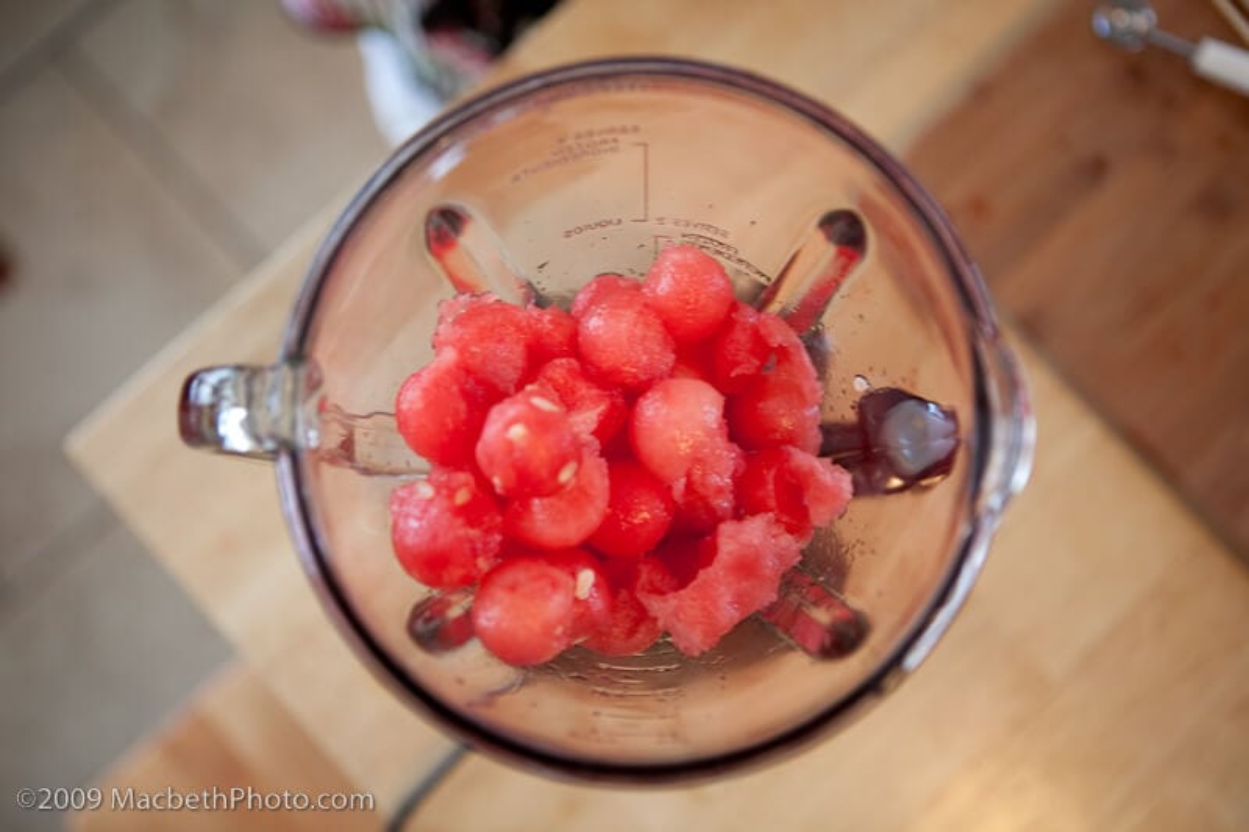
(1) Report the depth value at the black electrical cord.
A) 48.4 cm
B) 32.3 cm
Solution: A
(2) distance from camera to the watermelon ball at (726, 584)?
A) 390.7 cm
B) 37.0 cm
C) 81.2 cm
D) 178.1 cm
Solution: B
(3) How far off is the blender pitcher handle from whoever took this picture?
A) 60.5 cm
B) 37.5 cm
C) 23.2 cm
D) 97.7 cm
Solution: B
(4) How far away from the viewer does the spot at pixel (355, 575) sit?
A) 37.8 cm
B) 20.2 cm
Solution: A
